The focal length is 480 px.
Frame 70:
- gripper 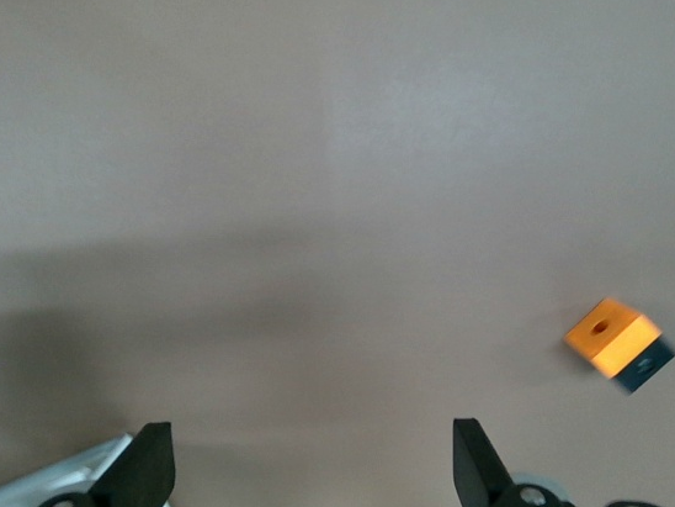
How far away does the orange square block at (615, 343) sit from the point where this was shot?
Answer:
Around 519 millimetres.
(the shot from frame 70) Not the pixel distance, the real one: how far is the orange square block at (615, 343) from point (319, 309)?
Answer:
Around 341 millimetres.
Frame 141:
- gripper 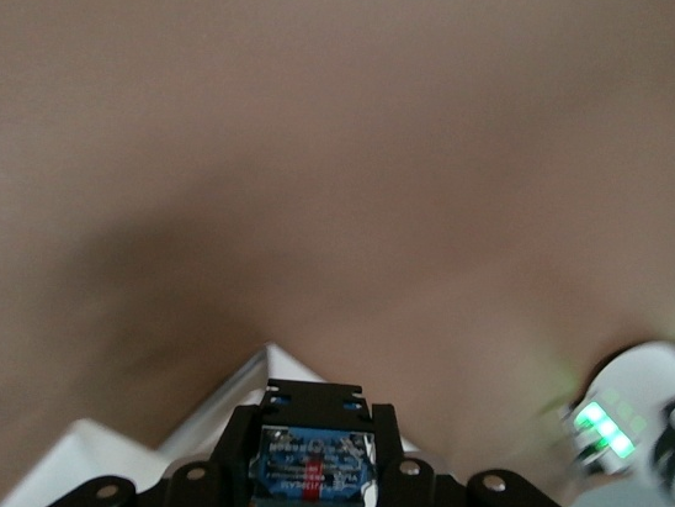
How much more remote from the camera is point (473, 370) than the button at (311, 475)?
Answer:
Around 485 millimetres.
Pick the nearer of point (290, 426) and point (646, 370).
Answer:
Point (290, 426).
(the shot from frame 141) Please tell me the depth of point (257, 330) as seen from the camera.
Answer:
Around 537 millimetres.
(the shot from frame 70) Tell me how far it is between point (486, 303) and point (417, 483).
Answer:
Around 268 millimetres.
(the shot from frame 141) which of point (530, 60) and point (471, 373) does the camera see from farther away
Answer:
Point (471, 373).
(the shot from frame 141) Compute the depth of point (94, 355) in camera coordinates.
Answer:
Around 520 millimetres.
